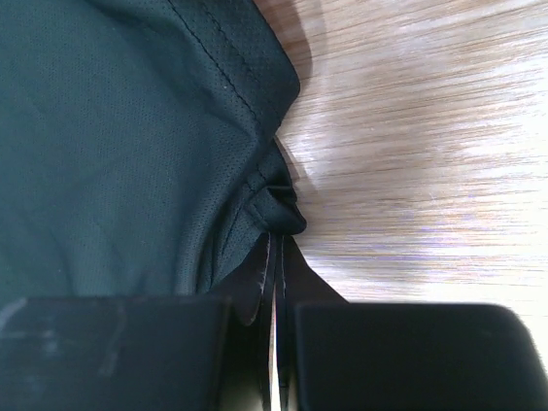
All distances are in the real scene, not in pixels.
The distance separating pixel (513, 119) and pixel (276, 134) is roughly 7 centimetres.
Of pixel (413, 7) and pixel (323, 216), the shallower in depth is pixel (413, 7).
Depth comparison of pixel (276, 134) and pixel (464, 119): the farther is pixel (276, 134).
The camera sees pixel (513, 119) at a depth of 10 centimetres.
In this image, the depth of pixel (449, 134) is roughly 11 centimetres.
